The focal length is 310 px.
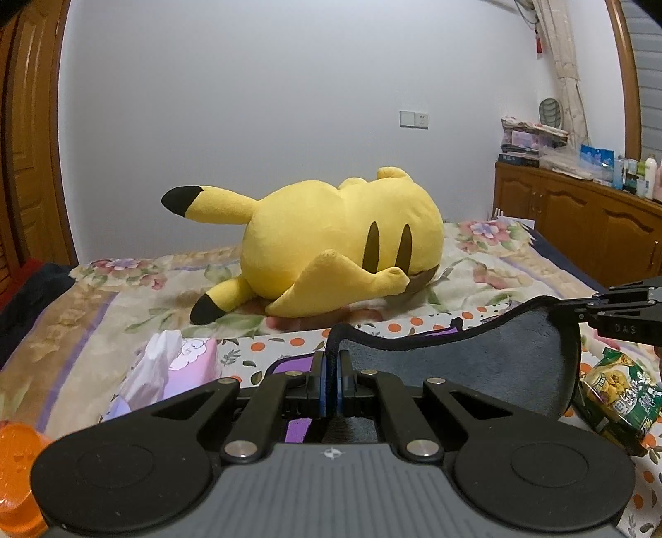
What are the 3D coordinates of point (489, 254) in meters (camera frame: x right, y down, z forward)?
(0.436, -0.090, 0.783)

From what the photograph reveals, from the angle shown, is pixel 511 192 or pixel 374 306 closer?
pixel 374 306

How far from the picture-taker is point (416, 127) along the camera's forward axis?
1.472m

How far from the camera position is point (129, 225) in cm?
135.8

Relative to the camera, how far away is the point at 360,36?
120.1 cm

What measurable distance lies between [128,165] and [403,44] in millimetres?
1589

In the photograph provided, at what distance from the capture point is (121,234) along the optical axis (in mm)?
1365

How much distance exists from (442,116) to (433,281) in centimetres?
132.4

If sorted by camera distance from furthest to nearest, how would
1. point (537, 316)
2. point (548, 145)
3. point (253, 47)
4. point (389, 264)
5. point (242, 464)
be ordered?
point (548, 145), point (253, 47), point (389, 264), point (537, 316), point (242, 464)

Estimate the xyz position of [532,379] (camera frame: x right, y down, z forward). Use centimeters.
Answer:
(16.8, 7.8, 21.2)

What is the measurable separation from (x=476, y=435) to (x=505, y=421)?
0.038 ft

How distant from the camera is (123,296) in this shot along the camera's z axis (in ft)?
1.832

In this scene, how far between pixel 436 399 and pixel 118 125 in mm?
1760

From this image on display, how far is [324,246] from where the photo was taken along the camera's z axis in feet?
1.604

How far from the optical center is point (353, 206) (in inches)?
20.99

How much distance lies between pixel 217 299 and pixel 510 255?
767 millimetres

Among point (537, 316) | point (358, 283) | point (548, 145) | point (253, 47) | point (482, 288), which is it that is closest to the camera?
point (537, 316)

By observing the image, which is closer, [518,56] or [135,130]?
[135,130]

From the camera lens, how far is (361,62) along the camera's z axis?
1271 mm

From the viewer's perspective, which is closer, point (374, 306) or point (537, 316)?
point (537, 316)

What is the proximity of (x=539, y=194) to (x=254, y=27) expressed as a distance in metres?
1.706

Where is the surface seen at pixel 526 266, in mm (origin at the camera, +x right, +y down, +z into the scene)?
(525, -56, 720)

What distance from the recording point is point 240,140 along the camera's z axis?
52.35 inches
